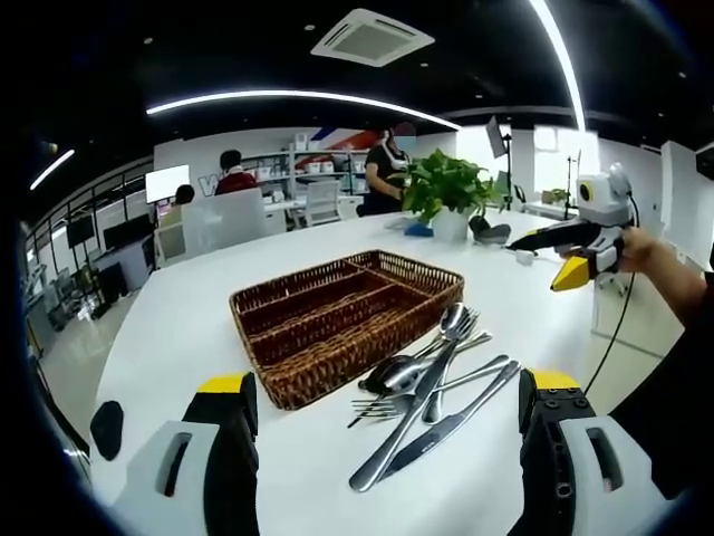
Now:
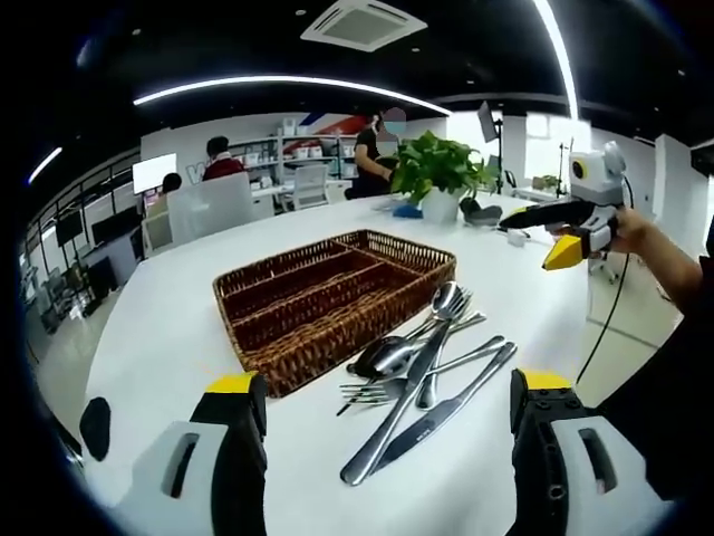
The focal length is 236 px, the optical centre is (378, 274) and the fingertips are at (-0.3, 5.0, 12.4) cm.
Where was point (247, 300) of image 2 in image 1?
[263, 318]
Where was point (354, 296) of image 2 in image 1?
[365, 316]
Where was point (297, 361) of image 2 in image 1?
[312, 377]
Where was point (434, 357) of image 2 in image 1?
[441, 375]
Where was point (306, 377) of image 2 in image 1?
[319, 392]
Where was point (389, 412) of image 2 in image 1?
[397, 425]
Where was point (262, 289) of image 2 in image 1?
[277, 307]
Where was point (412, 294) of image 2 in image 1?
[420, 315]
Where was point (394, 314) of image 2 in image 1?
[404, 334]
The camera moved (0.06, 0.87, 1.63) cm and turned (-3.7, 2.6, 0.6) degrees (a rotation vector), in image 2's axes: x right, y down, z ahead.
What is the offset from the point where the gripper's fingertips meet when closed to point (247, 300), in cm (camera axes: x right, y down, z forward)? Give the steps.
In image 1: (263, 318)
Lens distortion: too large to triangulate
Depth by eye ≈ 31.1 cm
Right of the camera ≈ -19.5 cm
Down from the camera ≈ 3.9 cm
From the fingertips = (right, down, depth) - fingertips = (-19.5, 3.9, 31.1) - (-0.3, 5.0, 12.4) = (-19.2, -1.1, 18.7) cm
Between the fingers? no
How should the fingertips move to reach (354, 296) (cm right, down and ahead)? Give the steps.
In image 1: (365, 316)
Lens distortion: small
Corrected for the turn = (365, 316) rotated by (3.7, -2.6, -0.6) degrees = (355, 301)
Shift in y = 301 - 296 = 5 px, too small to triangulate
Depth by eye ≈ 35.1 cm
Right of the camera = (x - centre x) · depth / focal length = (354 - 378) · 35.1 / 236 = -3.6 cm
Down from the camera = (y - centre y) · depth / focal length = (296 - 274) · 35.1 / 236 = 3.3 cm
From the fingertips = (right, down, depth) - fingertips = (-3.6, 3.3, 35.1) - (-0.3, 5.0, 12.4) = (-3.3, -1.7, 22.7) cm
Between the fingers? no
